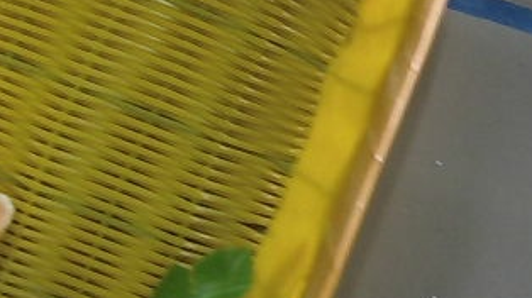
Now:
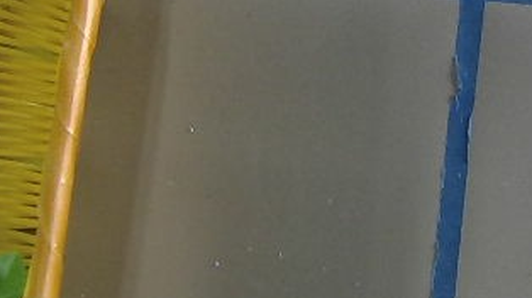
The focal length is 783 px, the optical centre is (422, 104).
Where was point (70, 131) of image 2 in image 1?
[378, 158]
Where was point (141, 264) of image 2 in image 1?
[359, 284]
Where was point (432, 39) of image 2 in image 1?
out of view
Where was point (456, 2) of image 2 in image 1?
out of view
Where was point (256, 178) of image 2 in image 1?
[492, 225]
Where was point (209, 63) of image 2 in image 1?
[469, 102]
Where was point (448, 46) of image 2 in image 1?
out of view
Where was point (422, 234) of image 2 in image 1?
out of view
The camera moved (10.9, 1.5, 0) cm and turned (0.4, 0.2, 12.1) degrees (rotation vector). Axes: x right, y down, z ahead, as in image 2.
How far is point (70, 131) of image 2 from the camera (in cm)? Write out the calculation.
Same point in image 1: (378, 158)
Lens distortion: small
Without the rotation = (378, 158) rotated by (-0.4, -0.2, -12.1) degrees = (388, 172)
Disparity in x = 388 − 70 = 318 px
Pixels from centre = 388 − 422 = -34 px
Depth = (focal length × move right − pixels from centre × move ahead) / disparity = (783 × 10.9 − (-34) × 0) / 318 = (8534.7 − 0) / 318 = 8534.7 / 318 = 26.8 cm
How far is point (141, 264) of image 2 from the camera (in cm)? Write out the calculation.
Same point in image 1: (359, 284)
Lens distortion: small
Without the rotation = (359, 284) rotated by (-0.4, -0.2, -12.1) degrees = (396, 299)
Disparity in x = 396 − 141 = 255 px
Pixels from centre = 396 − 422 = -26 px
Depth = (focal length × move right − pixels from centre × move ahead) / disparity = (783 × 10.9 − (-26) × 0) / 255 = (8534.7 − 0) / 255 = 8534.7 / 255 = 33.5 cm
